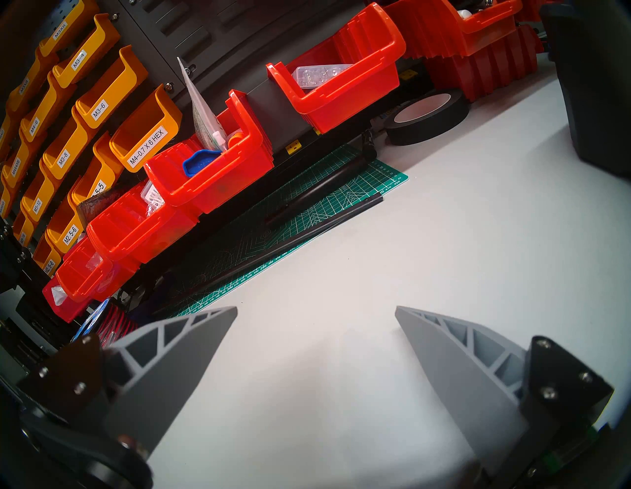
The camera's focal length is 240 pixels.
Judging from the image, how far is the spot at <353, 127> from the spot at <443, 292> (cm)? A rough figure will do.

Around 37 centimeters, point to point.

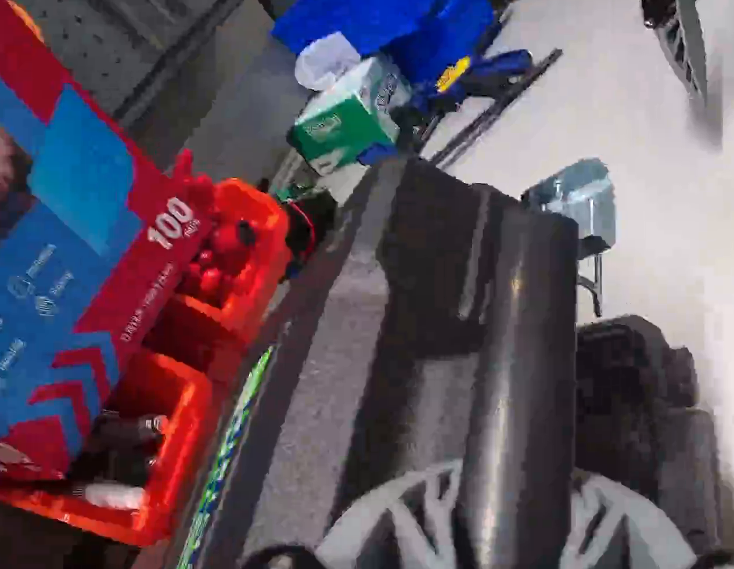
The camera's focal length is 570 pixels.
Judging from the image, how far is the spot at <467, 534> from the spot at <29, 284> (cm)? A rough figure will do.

Around 27 centimeters, point to point.

